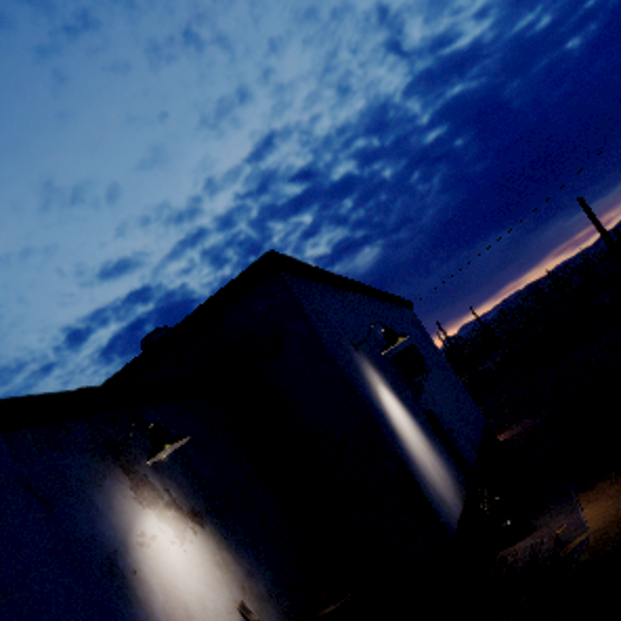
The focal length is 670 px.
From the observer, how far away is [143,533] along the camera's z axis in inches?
221

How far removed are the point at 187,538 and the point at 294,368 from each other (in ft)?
10.2

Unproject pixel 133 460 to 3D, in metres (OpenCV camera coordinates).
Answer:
(-1.72, 1.46, 6.24)

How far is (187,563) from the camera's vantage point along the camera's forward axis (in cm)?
591

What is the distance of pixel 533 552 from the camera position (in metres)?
8.33

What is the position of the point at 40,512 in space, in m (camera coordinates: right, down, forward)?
(-2.04, 1.52, 4.68)

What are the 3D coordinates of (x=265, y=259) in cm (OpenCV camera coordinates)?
(-61, -59, 884)

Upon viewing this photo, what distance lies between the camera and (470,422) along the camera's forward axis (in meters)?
17.2

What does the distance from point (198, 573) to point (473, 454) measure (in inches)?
369

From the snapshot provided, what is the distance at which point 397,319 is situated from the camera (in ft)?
55.2

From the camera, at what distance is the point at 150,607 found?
5.05 metres

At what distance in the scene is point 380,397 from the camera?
9637 mm

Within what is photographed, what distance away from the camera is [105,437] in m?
6.09

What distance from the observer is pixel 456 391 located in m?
18.6
